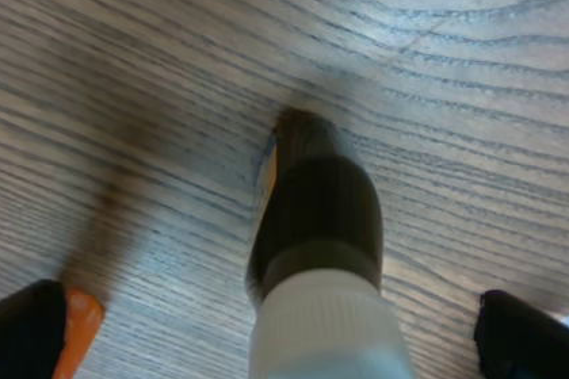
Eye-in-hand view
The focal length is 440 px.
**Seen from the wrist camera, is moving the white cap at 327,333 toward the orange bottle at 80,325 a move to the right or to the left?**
Left.

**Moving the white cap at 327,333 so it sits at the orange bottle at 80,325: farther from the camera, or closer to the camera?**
Farther.

